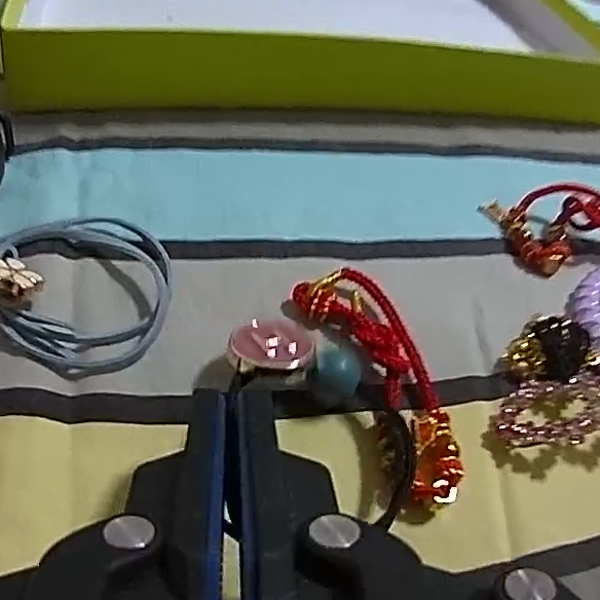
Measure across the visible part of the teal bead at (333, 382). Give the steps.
Actual size ≈ 1.5 cm
Edges: (328, 404), (344, 344)
Apparent size = √((344 - 328)² + (404 - 344)²) = 62 px
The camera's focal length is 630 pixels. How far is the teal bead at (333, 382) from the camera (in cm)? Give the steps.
Depth = focal length · actual size / apparent size = 630 · 1.5 / 62 = 15.2 cm
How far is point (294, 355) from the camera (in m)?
0.141
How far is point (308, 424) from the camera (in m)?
0.144
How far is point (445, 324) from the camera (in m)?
0.169
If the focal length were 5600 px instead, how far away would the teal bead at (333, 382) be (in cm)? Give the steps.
Depth = focal length · actual size / apparent size = 5600 · 1.5 / 62 = 135.5 cm
